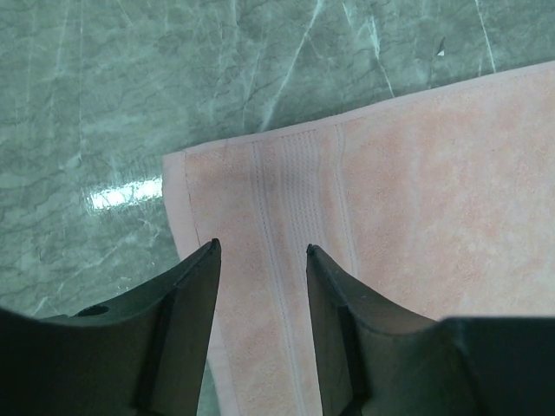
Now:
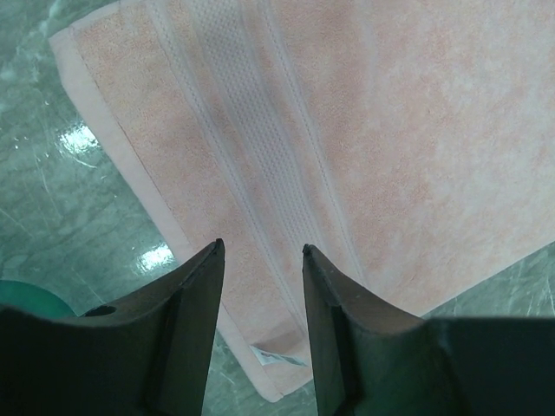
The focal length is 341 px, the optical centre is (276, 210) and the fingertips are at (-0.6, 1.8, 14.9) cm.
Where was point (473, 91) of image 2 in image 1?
[496, 256]
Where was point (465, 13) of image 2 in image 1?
[494, 193]
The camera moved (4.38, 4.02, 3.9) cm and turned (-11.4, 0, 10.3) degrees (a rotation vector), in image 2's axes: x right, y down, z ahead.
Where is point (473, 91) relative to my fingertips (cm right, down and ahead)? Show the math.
Same point in image 1: (496, 256)
Lens distortion: small
Corrected for the turn = (496, 256) rotated by (11.4, 0, -10.3) degrees = (496, 148)
Shift in y = 148 − 91 = 57 px
Pixels from centre = 148 − 210 = -62 px
Depth = (focal length × move down − pixels from centre × move ahead) / shift = (341 × 4.02 − (-62) × 3.9) / 57 = (1370.82 − (-241.8)) / 57 = 1612.62 / 57 = 28.3 cm
Right of the camera ≈ 16.6 cm
Down from the camera ≈ -10.0 cm
Offset = (right, down, depth) − fingertips = (16.6, -10.0, 28.3) − (-0.6, 1.8, 14.9) = (17.2, -11.8, 13.4) cm
Between the fingers? no
